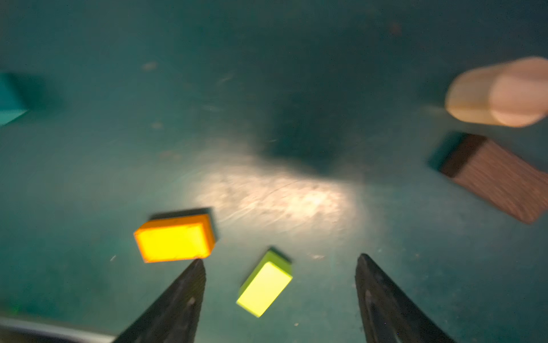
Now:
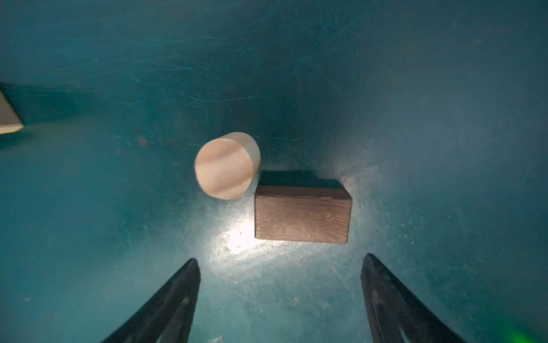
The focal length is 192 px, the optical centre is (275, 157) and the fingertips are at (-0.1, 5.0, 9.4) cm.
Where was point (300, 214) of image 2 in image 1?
[512, 178]
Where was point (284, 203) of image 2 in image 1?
[509, 160]
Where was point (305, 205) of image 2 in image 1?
[525, 172]
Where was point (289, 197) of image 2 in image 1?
[515, 156]
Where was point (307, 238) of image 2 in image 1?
[500, 202]
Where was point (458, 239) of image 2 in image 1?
out of view
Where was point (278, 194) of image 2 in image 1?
[506, 149]
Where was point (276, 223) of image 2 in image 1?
[484, 173]
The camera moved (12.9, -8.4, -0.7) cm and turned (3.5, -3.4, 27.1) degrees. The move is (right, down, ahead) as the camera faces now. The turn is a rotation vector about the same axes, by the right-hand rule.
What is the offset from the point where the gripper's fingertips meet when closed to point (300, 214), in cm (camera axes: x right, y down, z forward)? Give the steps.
Same point in image 1: (512, 178)
Lens distortion: small
Without the rotation = (512, 178) rotated by (-3.5, 3.4, -27.1) degrees = (525, 70)
Shift in x = 525 - 300 = 225 px
Pixels from centre = 525 - 275 = 250 px
Depth = (focal length · move right - pixels from centre · move ahead) / shift = (192 · 12.9 - 250 · (-0.7)) / 225 = (2476.8 - (-175)) / 225 = 2651.8 / 225 = 11.8 cm
Right of the camera ≈ 1.5 cm
Down from the camera ≈ 3.3 cm
Offset = (right, down, depth) - fingertips = (1.5, 3.3, 11.8) - (-0.1, 5.0, 9.4) = (1.6, -1.7, 2.4) cm
Would the fingertips close on that exact spot? no
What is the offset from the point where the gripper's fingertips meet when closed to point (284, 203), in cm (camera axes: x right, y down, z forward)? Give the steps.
Same point in image 1: (509, 160)
Lens distortion: small
Without the rotation = (509, 160) rotated by (-3.5, 3.4, -27.1) degrees = (511, 56)
Shift in x = 511 - 284 = 227 px
Pixels from centre = 511 - 275 = 236 px
Depth = (focal length · move right - pixels from centre · move ahead) / shift = (192 · 12.9 - 236 · (-0.7)) / 227 = (2476.8 - (-165.2)) / 227 = 2642 / 227 = 11.6 cm
Right of the camera ≈ 0.6 cm
Down from the camera ≈ 2.6 cm
Offset = (right, down, depth) - fingertips = (0.6, 2.6, 11.6) - (-0.1, 5.0, 9.4) = (0.7, -2.4, 2.2) cm
Would the fingertips close on that exact spot? no
